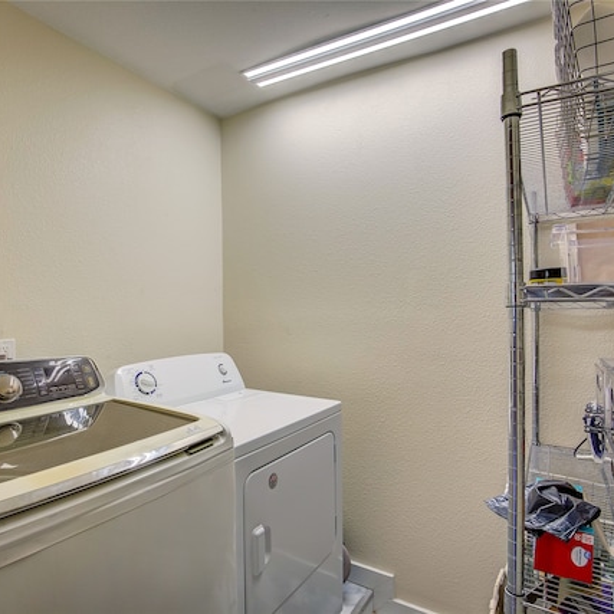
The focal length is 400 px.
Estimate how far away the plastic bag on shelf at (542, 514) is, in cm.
93.9
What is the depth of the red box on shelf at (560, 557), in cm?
85.5
